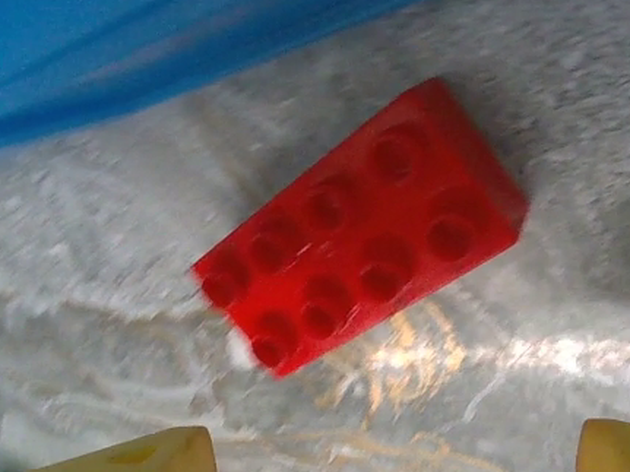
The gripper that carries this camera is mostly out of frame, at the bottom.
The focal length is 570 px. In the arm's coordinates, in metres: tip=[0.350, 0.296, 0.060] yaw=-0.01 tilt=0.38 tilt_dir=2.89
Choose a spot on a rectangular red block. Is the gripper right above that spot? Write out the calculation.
Rectangular red block: at (410, 205)
Spot straight below the gripper: (460, 335)
Error right in the image ≈ -0.004 m
Error up in the image ≈ 0.036 m
Image right, in the arm's axes = (cos(yaw), sin(yaw)) = (cos(-0.01), sin(-0.01)) = (1.000, -0.010)
Image up, in the arm's axes = (-sin(yaw), cos(yaw)) = (0.010, 1.000)
Move = error right × image right + error up × image up = -0.004 × (1.000, -0.010) + 0.036 × (0.010, 1.000) = (-0.004, 0.036) m
Goal = tip + move = (0.350, 0.296) + (-0.004, 0.036) = (0.346, 0.332) m
Distance to move = √((-0.004)² + 0.036²) = 0.036 m
Lined up (within 0.02 m)? 0.036 ≥ 0.02, so no
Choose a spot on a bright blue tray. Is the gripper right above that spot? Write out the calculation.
Bright blue tray: at (82, 2)
Spot straight below the gripper: (460, 335)
Error right in the image ≈ -0.029 m
Error up in the image ≈ 0.069 m
Image right, in the arm's axes = (cos(yaw), sin(yaw)) = (cos(-0.01), sin(-0.01)) = (1.000, -0.010)
Image up, in the arm's axes = (-sin(yaw), cos(yaw)) = (0.010, 1.000)
Move = error right × image right + error up × image up = -0.029 × (1.000, -0.010) + 0.069 × (0.010, 1.000) = (-0.028, 0.069) m
Goal = tip + move = (0.350, 0.296) + (-0.028, 0.069) = (0.322, 0.365) m
Distance to move = √((-0.028)² + 0.069²) = 0.074 m
Lined up (within 0.02 m)? 0.074 ≥ 0.02, so no
